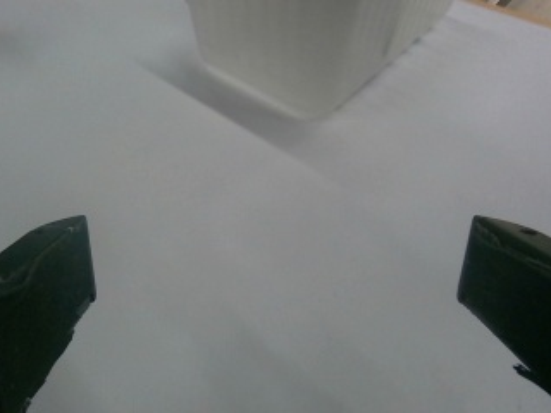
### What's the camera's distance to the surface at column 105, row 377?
16.3 centimetres

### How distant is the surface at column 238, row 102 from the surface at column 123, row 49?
13.5 centimetres

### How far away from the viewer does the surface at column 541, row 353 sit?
7.2 centimetres

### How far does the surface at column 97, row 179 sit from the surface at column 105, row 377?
12.7 centimetres

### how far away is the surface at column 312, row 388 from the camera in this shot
16.8 centimetres

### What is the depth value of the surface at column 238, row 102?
28.7 centimetres

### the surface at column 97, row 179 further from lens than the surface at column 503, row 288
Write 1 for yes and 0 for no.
1

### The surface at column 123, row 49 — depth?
33.0 centimetres

